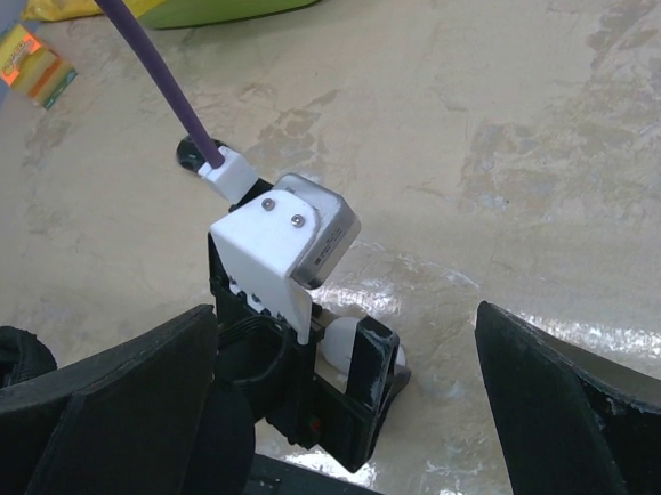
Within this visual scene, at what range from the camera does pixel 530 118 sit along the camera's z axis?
1.165 ft

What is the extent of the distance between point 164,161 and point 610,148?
43.6 centimetres

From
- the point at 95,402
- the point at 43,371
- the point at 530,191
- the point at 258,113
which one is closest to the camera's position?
the point at 95,402

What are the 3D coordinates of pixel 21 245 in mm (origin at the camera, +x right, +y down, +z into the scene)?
(-384, -2, 568)

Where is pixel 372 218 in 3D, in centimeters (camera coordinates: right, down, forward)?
(3.6, -2.4, 38.2)

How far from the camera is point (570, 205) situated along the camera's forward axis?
1.051 ft

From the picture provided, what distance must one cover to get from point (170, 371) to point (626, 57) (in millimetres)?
395

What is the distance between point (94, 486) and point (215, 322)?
0.073 metres

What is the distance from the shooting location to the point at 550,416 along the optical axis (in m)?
0.091

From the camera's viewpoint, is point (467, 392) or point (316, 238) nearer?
point (316, 238)

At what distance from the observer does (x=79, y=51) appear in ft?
2.187

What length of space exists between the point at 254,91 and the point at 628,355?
0.421m

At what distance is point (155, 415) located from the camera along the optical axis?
0.103 meters

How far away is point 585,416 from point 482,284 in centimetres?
25.9

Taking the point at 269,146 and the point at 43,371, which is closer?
the point at 43,371

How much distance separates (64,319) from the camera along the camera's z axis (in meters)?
0.492

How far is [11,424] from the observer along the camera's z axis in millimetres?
60

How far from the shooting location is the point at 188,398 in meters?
0.123

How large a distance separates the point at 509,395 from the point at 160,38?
0.631 metres

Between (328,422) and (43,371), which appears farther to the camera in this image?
(328,422)

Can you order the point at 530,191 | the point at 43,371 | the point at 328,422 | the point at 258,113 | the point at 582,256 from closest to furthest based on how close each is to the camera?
the point at 43,371
the point at 328,422
the point at 582,256
the point at 530,191
the point at 258,113

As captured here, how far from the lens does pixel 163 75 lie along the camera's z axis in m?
0.166

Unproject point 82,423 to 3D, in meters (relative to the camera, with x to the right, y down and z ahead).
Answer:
(-0.042, 0.030, 0.076)
